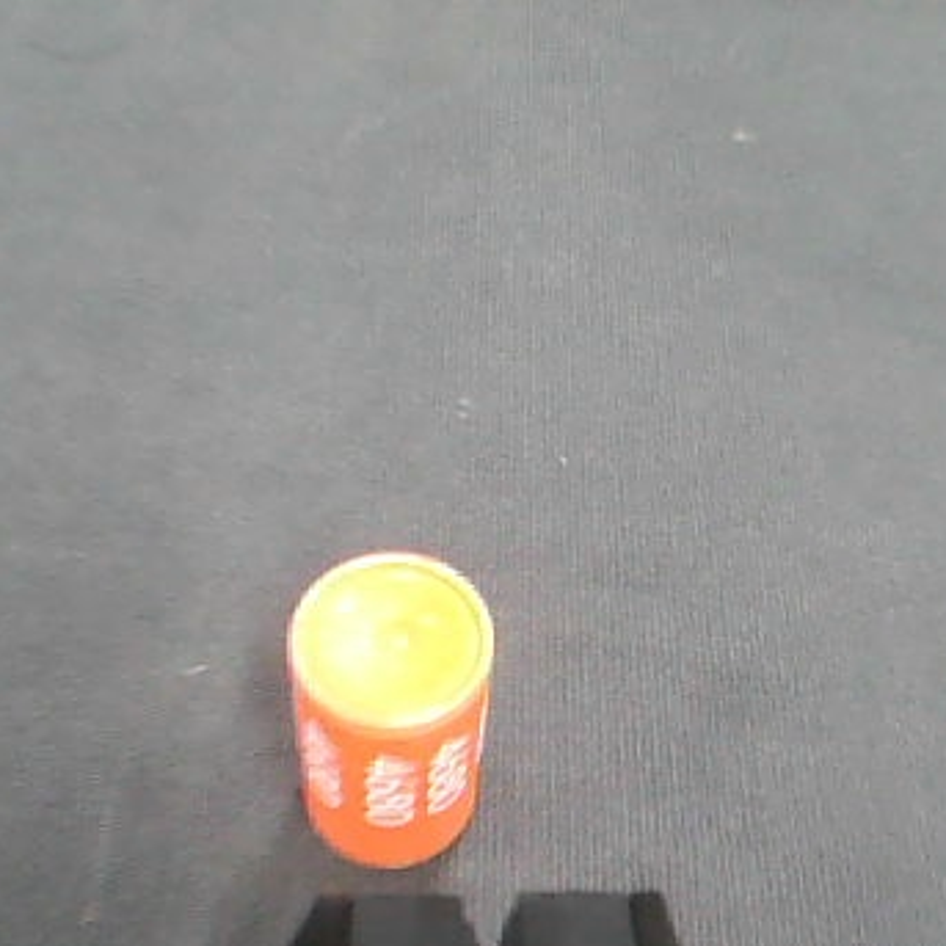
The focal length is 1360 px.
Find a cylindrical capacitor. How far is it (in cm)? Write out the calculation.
Location: (390, 710)
Endpoints: (293, 711), (489, 711)
Apparent size = 489 - 293 = 196 px
Physical size: about 4.4 cm
Distance = focal length * physical size / apparent size = 1360 * 4.4 / 196 = 30.5 cm
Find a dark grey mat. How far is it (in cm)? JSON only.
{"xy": [939, 409], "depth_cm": 44.6}
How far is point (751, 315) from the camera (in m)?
0.467
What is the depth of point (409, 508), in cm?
41.7
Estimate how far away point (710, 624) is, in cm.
39.7
